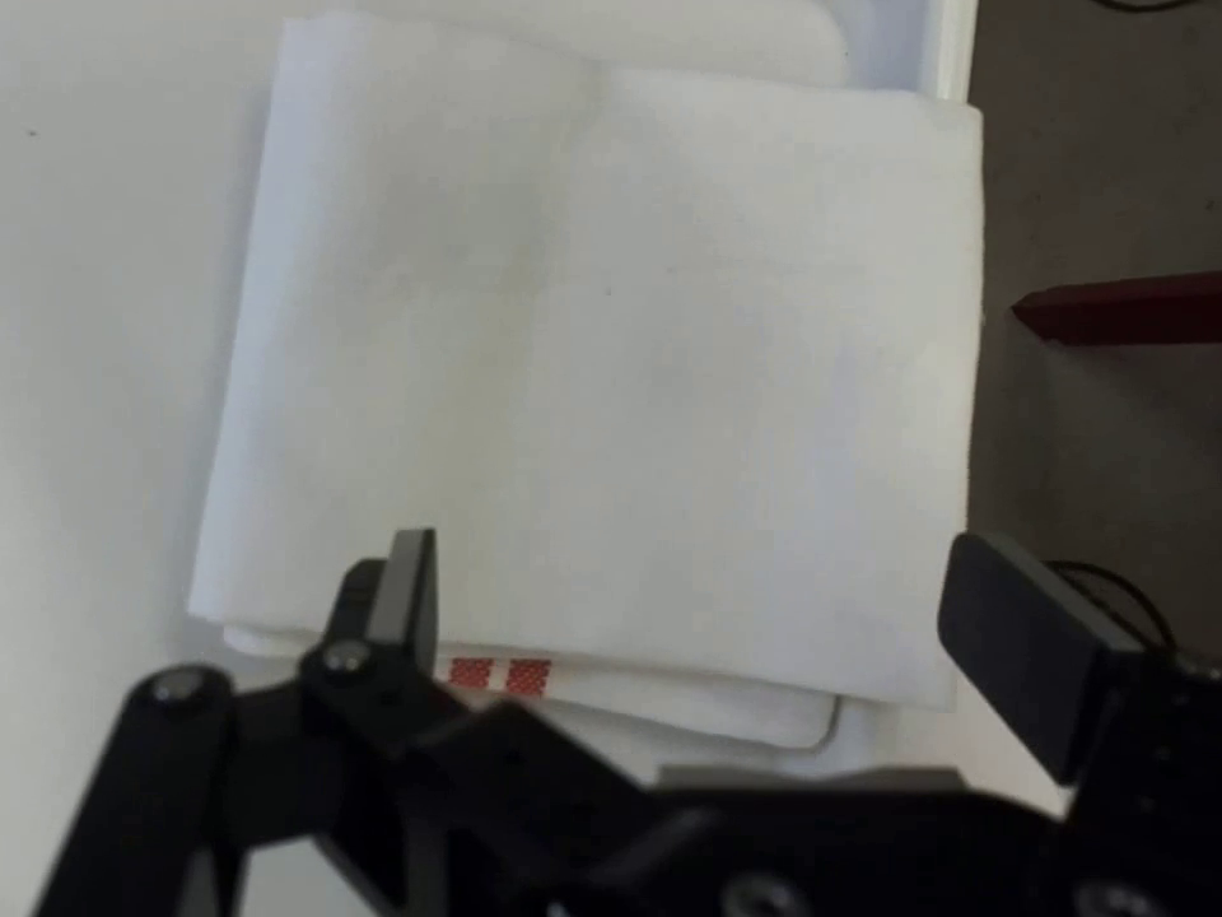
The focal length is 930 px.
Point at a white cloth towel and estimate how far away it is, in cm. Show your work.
Location: (607, 341)
Edges: (238, 330), (966, 438)
Apparent span = √((966 - 238)² + (438 - 330)²) = 736 px
True span ≈ 17.6 cm
Depth = focal length × true span / apparent span = 930 × 17.6 / 736 = 22.2 cm
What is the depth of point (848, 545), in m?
0.22
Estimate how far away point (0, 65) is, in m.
0.23
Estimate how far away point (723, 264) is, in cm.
22.6
